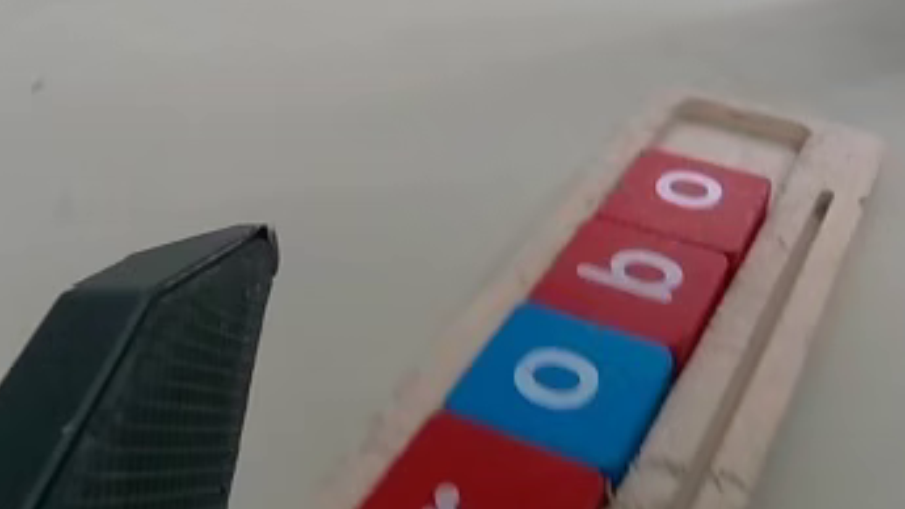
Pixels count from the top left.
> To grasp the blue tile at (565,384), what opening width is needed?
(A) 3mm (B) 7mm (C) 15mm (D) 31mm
D
